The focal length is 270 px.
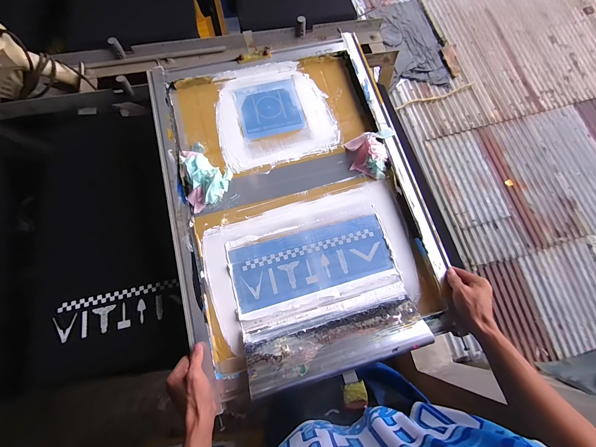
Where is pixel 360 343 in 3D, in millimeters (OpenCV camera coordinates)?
(112, 213, 482)

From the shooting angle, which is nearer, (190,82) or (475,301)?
(475,301)

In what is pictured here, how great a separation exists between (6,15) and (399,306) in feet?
7.037

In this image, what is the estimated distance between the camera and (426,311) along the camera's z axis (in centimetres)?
57.3

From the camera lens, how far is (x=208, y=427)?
429 mm

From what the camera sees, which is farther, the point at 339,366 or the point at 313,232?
the point at 313,232

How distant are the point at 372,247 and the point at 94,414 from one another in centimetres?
179.8

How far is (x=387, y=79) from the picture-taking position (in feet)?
2.957

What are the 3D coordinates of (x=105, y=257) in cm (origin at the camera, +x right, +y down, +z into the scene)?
(-46.2, 8.2, 64.9)

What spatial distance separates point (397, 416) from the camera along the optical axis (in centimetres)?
37.1

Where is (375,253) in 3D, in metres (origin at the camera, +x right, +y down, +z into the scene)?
(0.168, 0.065, 0.586)

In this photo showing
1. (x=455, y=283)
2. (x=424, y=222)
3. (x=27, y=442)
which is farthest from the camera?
(x=27, y=442)

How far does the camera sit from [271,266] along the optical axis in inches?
22.39

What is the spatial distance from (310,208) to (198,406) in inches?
16.27

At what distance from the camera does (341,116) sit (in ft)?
2.209

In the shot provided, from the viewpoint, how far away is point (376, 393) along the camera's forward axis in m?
0.508

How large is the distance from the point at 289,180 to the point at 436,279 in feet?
1.246

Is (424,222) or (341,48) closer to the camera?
(424,222)

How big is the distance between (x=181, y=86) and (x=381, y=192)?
0.554m

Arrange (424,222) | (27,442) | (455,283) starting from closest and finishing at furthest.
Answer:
1. (455,283)
2. (424,222)
3. (27,442)

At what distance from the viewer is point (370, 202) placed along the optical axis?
0.612 m

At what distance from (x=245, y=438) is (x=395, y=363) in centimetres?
73.4

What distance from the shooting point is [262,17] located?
915 millimetres
